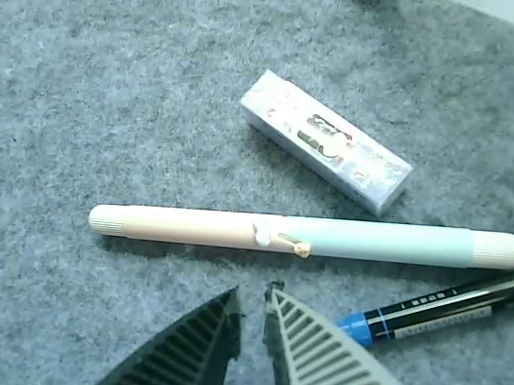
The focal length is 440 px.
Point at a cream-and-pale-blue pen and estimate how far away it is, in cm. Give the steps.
Position in the image: (303, 236)
Edge pixels: (305, 257), (307, 218)
Span in pixels = sqrt((307 - 305)^2 + (257 - 218)^2) = 39 px
Real span: about 1.3 cm
Depth = focal length * real span / span in pixels = 440 * 1.3 / 39 = 14.7 cm
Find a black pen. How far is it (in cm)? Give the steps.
Position in the image: (470, 301)
Edge pixels: (451, 288), (460, 322)
Span in pixels = sqrt((460 - 451)^2 + (322 - 288)^2) = 35 px
Real span: about 1.0 cm
Depth = focal length * real span / span in pixels = 440 * 1.0 / 35 = 12.6 cm
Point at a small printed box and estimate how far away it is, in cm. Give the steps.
Position in the image: (337, 150)
Edge pixels: (307, 165), (341, 117)
Span in pixels = sqrt((341 - 307)^2 + (165 - 117)^2) = 59 px
Real span: about 2.0 cm
Depth = focal length * real span / span in pixels = 440 * 2.0 / 59 = 14.9 cm
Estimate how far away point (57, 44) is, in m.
0.202
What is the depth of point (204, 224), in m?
0.156
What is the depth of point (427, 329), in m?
0.137
